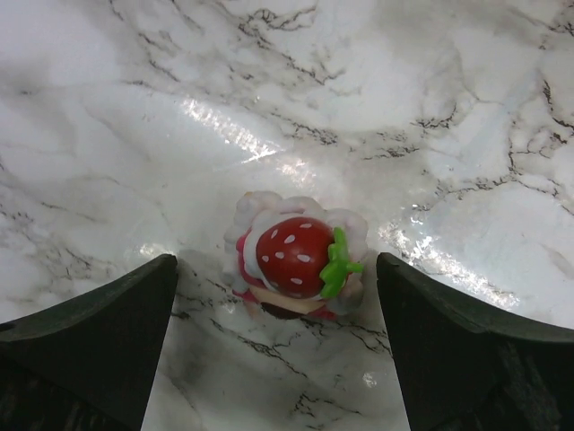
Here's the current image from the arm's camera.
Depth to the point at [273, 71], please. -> 15.8cm
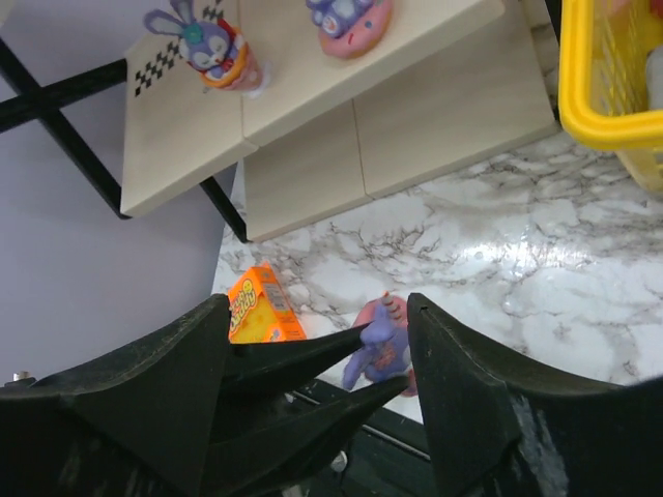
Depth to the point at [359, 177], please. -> 54.5cm
